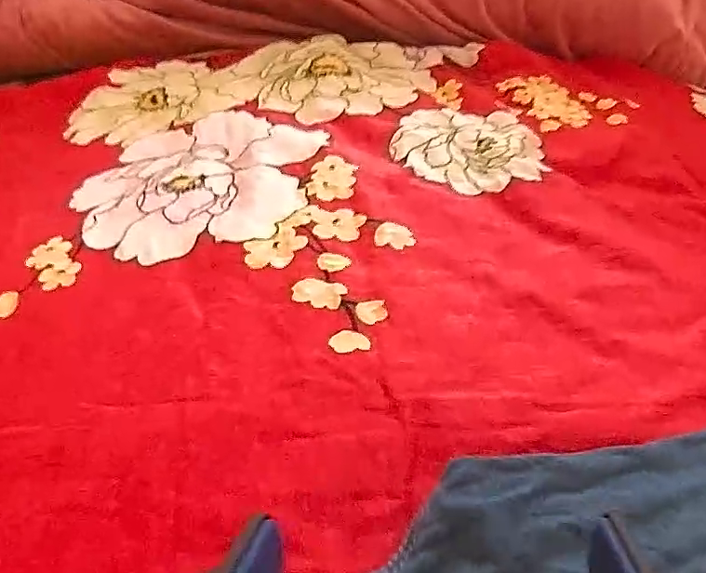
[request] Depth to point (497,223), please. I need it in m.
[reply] Maybe 0.306m.
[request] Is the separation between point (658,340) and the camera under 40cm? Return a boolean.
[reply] True
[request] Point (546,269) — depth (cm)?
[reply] 27.6cm from the camera.
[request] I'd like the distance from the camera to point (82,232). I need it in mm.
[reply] Approximately 302mm.
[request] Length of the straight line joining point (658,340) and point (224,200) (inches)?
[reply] Around 9.4in.
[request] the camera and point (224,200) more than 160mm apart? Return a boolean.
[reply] True
